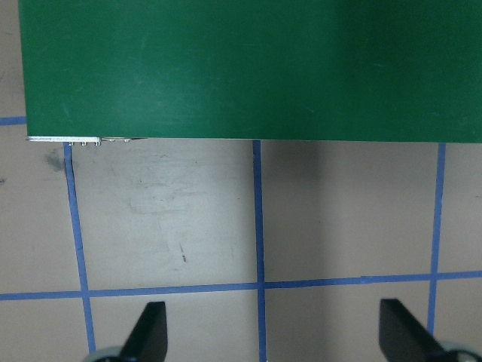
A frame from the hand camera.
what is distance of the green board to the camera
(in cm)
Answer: 37.5 cm
